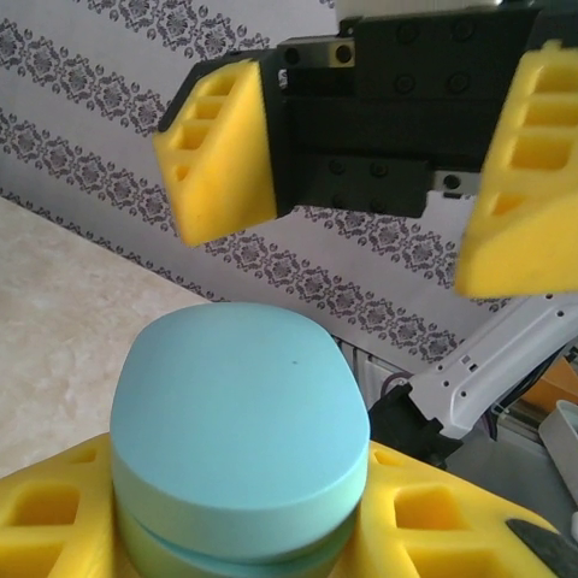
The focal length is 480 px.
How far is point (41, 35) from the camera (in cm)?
70.6
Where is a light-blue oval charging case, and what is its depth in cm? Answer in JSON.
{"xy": [240, 422], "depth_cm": 6.9}
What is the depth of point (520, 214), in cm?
9.4
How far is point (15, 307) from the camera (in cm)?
57.3
